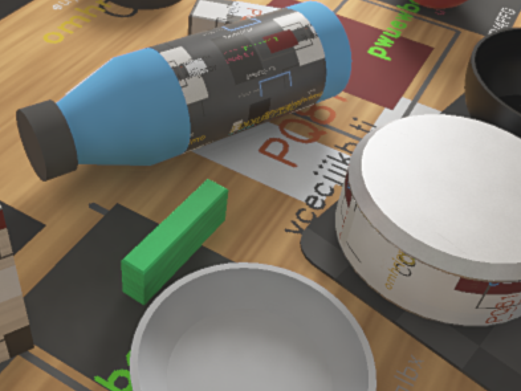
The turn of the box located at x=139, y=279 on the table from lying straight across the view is 58 degrees.
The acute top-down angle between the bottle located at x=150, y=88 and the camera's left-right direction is 35 degrees.
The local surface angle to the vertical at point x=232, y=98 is 23 degrees.
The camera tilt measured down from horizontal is 45 degrees.
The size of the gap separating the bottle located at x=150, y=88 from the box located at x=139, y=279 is 21 millimeters.
